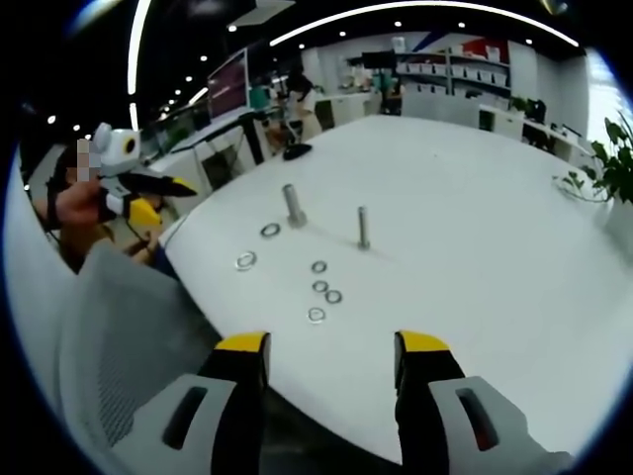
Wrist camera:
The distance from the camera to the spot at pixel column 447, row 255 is twenty-four centimetres.
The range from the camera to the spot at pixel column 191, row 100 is three hundred thirteen centimetres.
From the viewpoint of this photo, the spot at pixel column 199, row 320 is twenty-four centimetres away.
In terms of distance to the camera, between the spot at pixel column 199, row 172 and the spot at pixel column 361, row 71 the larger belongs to the spot at pixel column 361, row 71.
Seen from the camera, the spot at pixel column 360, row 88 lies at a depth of two hundred ninety centimetres.
